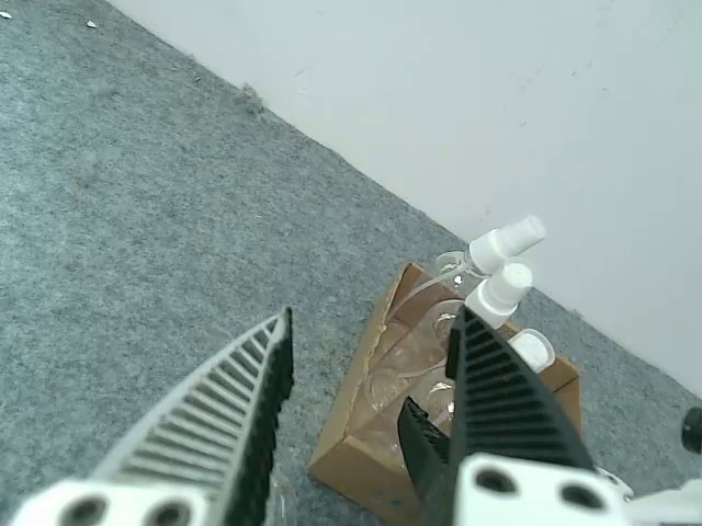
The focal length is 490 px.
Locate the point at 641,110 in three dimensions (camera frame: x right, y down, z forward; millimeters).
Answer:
(241, -129, 409)

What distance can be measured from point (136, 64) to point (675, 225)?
1.603 ft

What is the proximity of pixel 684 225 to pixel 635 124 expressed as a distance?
4.16 inches

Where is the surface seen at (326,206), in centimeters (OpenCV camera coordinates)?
(-1.8, -4.9, 40.1)

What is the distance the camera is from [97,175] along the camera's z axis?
0.325 m

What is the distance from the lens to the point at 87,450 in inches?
8.96

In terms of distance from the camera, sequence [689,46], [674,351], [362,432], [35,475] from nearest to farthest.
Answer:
[35,475]
[362,432]
[689,46]
[674,351]

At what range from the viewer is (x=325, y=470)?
0.255 metres

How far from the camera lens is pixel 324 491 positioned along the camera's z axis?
0.857 ft

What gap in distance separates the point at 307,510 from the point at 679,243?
16.11 inches

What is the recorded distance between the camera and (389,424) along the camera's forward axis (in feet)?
0.950

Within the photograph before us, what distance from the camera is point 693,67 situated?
37.8 cm

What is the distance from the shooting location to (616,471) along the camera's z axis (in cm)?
35.7

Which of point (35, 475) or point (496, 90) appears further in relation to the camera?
point (496, 90)

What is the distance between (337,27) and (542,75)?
19.2cm

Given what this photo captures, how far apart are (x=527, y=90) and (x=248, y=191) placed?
0.258m

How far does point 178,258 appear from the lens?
31.1cm

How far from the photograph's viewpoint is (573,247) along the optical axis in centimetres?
49.6

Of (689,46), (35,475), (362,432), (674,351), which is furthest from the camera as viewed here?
(674,351)

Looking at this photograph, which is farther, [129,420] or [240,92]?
[240,92]

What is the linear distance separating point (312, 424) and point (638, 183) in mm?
360

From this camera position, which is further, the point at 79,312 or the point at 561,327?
the point at 561,327

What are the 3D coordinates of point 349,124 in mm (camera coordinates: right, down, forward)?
(1, -144, 500)
